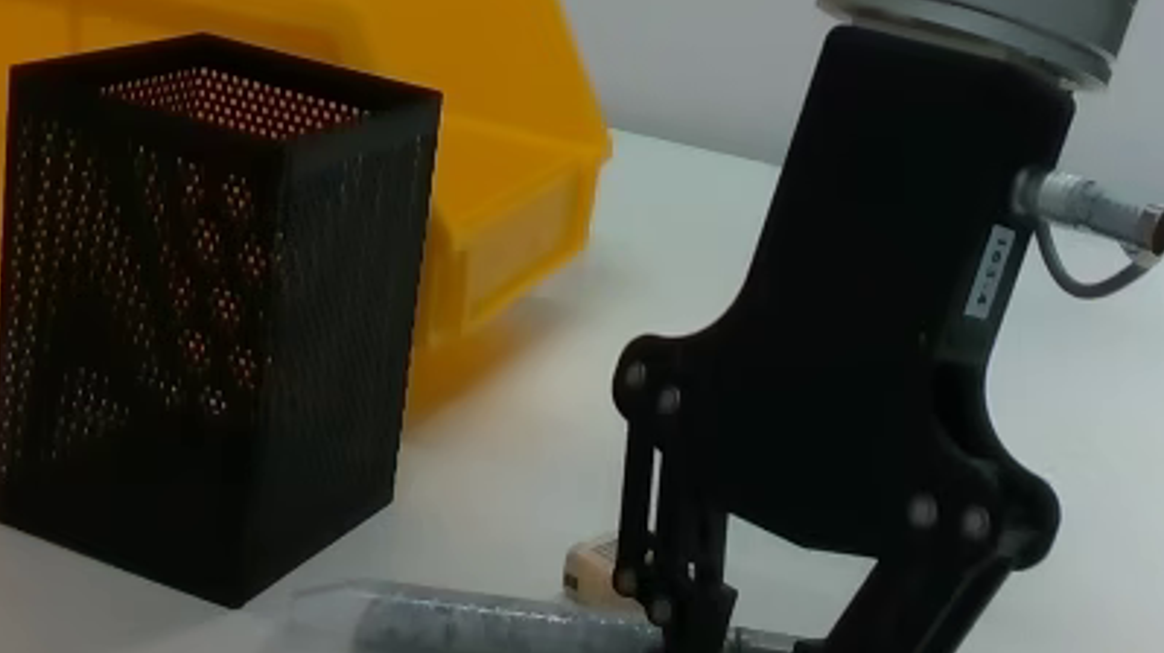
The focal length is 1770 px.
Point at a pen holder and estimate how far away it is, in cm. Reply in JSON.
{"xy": [217, 199], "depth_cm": 37.3}
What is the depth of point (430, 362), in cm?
55.4
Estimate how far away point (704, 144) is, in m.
0.905
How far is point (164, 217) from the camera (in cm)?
38.0
